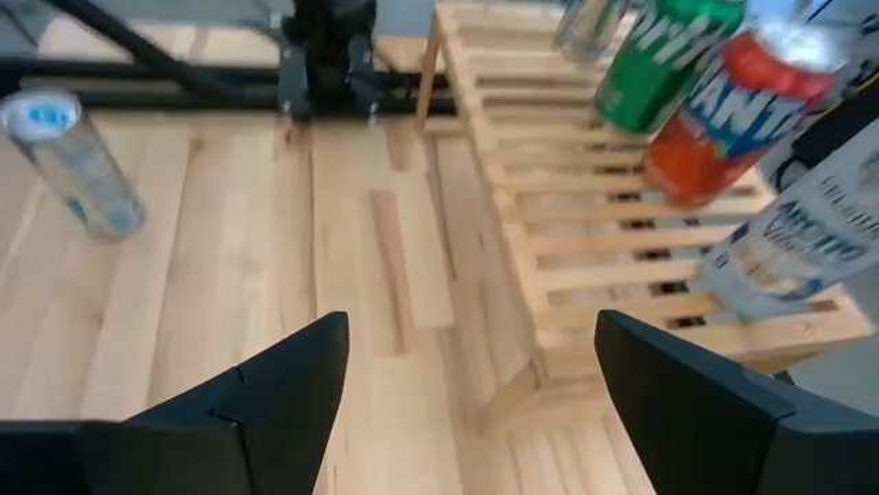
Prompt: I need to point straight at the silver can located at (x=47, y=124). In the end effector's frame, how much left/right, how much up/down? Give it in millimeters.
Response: left: 303 millimeters / up: 28 millimeters

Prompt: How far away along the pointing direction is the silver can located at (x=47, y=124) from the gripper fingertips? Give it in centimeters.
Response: 24.7 centimeters

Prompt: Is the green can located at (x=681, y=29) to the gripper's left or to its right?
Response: right

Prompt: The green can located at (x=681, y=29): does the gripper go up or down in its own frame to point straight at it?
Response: up

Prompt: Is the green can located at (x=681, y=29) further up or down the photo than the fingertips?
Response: up

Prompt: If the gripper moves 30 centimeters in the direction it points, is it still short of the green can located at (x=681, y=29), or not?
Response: no

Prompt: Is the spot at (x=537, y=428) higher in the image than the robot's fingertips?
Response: no

